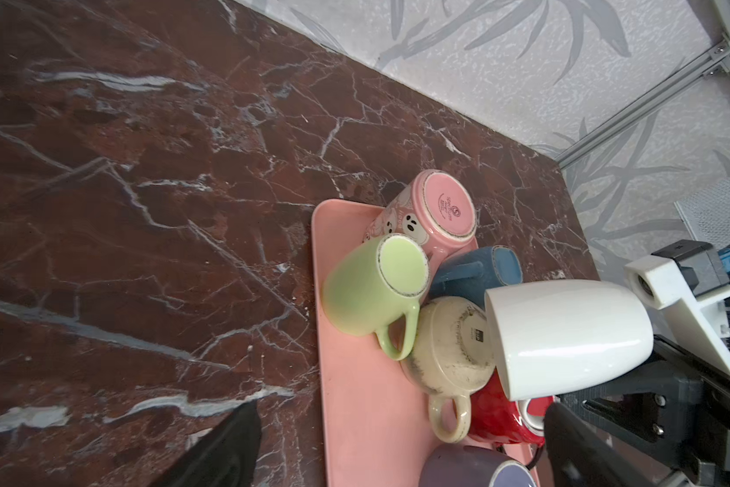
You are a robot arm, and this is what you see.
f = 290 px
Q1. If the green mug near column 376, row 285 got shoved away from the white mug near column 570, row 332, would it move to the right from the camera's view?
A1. No

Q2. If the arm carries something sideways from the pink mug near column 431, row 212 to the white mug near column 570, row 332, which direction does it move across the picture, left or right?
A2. Right

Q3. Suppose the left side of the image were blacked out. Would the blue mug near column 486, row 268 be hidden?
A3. No

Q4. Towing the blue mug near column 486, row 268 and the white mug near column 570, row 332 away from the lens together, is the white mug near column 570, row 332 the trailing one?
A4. Yes

